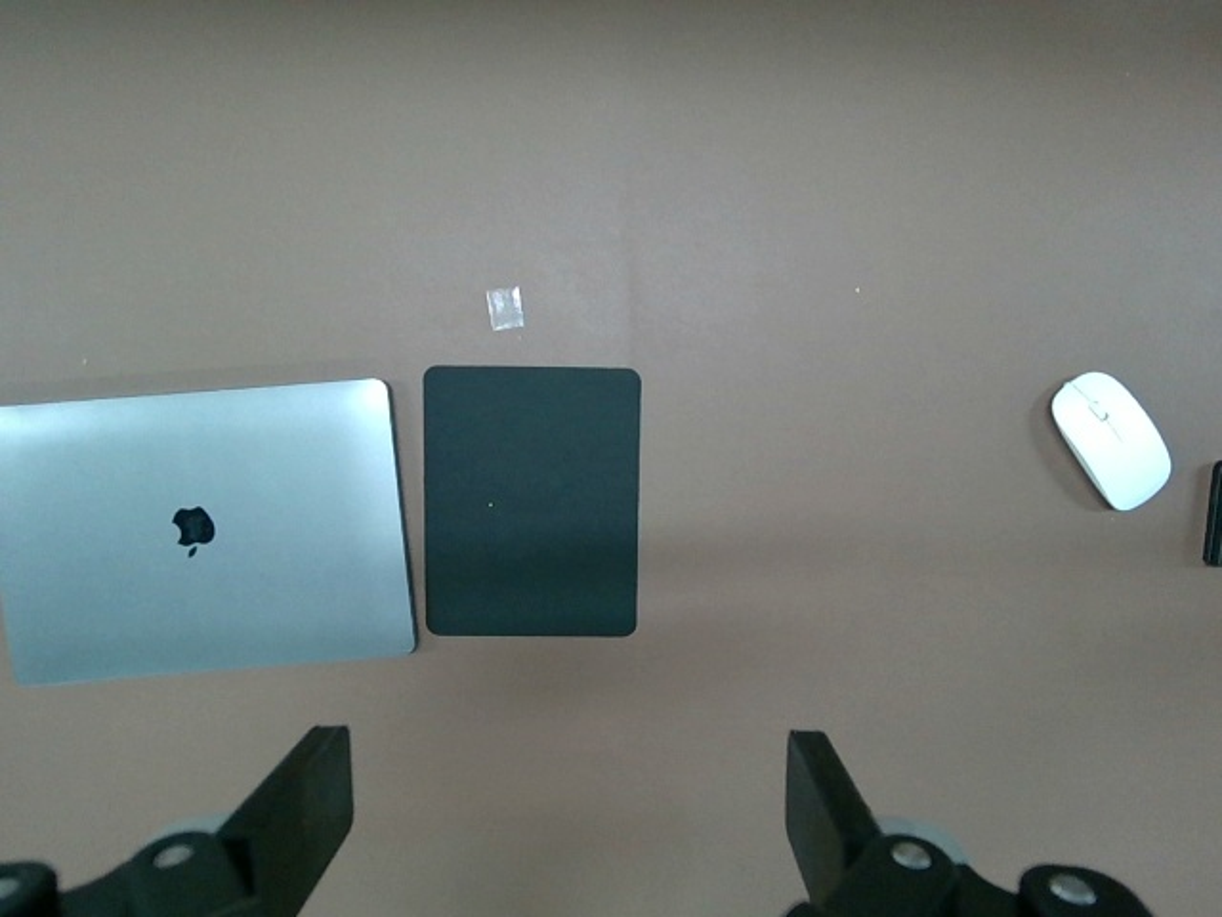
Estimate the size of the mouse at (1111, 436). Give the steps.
Real size ≈ 11.4 cm
Edge pixels: (1073, 378), (1152, 498)
Size in the image = sqrt((1152 - 1073)^2 + (498 - 378)^2) = 144 px
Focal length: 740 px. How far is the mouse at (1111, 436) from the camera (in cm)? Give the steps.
Depth = focal length * real size / size in the image = 740 * 11.4 / 144 = 58.6 cm
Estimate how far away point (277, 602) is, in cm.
55.9
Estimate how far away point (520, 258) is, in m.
0.548
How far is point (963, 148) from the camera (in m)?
0.549
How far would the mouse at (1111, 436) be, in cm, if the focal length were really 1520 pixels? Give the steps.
Depth = focal length * real size / size in the image = 1520 * 11.4 / 144 = 120.3 cm
